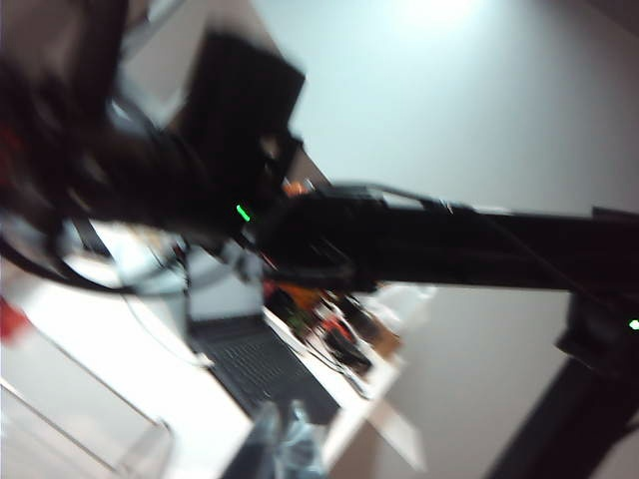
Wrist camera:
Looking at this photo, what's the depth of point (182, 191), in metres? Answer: 0.240
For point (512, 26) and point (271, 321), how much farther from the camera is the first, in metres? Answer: 0.762
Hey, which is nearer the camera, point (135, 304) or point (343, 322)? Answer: point (135, 304)
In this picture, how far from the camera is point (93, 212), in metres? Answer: 0.221
